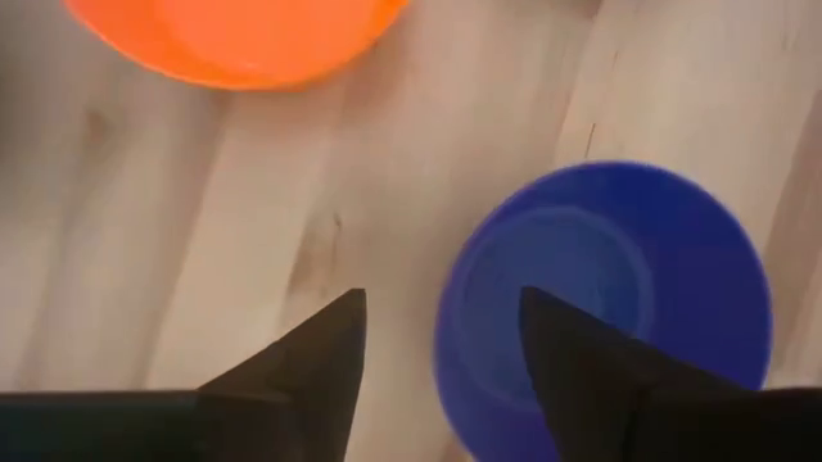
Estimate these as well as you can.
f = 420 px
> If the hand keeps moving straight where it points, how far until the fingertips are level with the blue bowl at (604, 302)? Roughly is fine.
5 cm.
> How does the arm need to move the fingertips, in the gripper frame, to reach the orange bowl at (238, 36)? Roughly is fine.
7 cm to the left, 7 cm up, 7 cm forward.
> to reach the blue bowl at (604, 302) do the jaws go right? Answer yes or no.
Yes.
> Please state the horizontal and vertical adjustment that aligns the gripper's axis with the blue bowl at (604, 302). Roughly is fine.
7 cm to the right, 3 cm down.
